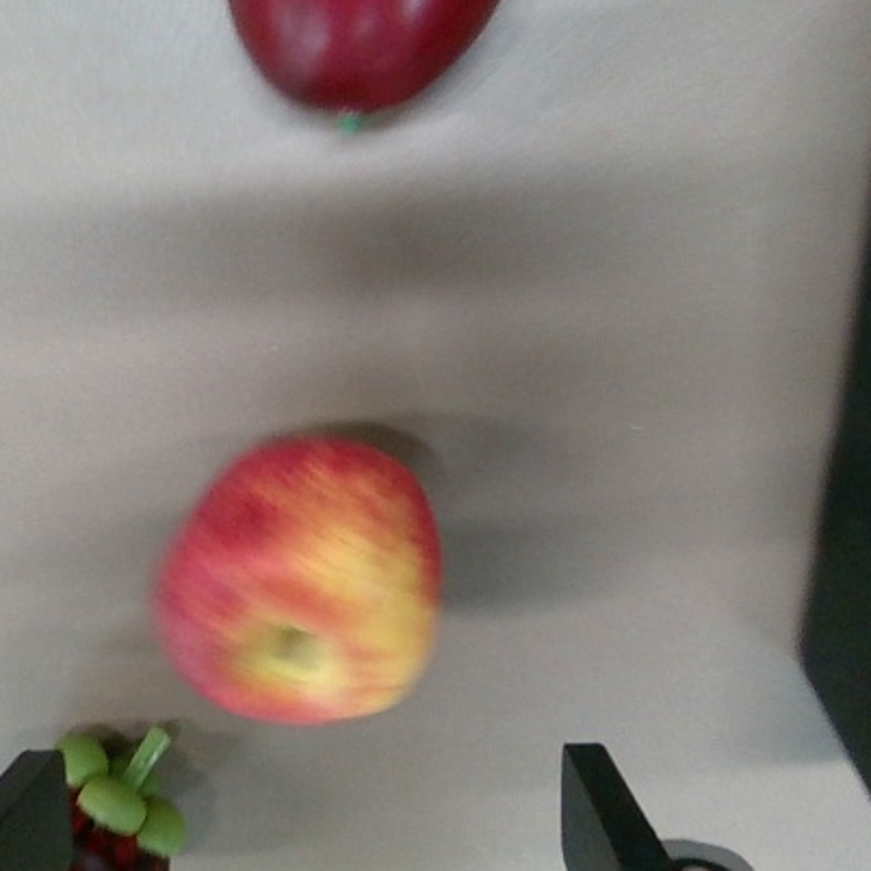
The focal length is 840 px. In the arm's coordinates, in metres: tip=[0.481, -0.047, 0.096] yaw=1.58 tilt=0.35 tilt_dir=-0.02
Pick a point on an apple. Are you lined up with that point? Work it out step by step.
Apple: pixel (300, 579)
Going straight down, the gripper lands at: (329, 652)
Error right in the image ~ -0.007 m
Error up in the image ~ 0.018 m
Image right, in the arm's axes = (cos(yaw), sin(yaw)) = (cos(1.58), sin(1.58)) = (-0.009, 1.000)
Image up, in the arm's axes = (-sin(yaw), cos(yaw)) = (-1.000, -0.009)
Move = error right * image right + error up * image up = -0.007 * (-0.009, 1.000) + 0.018 * (-1.000, -0.009) = (-0.018, -0.007) m
Target = tip + move = (0.481, -0.047) + (-0.018, -0.007) = (0.463, -0.054) m
Distance to move = sqrt((-0.018)**2 + (-0.007)**2) = 0.019 m
Lined up (within 0.02 m)? 0.019 < 0.02, so yes
